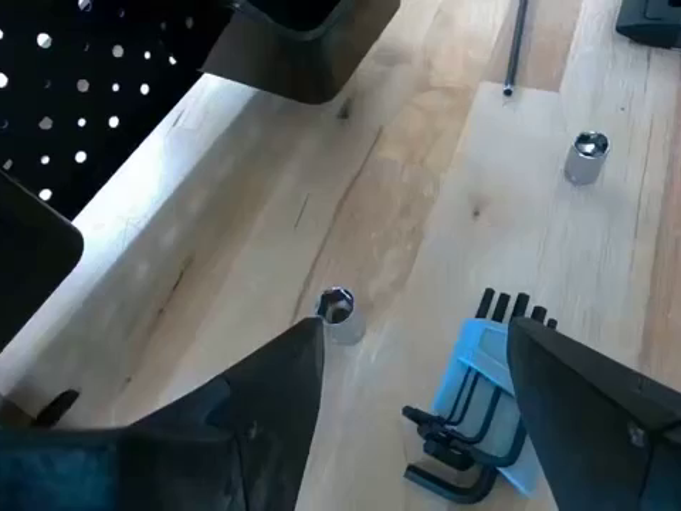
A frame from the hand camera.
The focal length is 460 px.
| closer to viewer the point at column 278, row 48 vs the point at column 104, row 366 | The point at column 278, row 48 |
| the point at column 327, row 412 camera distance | 194 millimetres |
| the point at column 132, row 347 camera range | 230 millimetres |
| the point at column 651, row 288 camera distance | 186 millimetres |
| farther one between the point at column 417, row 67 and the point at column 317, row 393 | The point at column 417, row 67 |
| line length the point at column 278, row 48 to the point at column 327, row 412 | 150 millimetres |
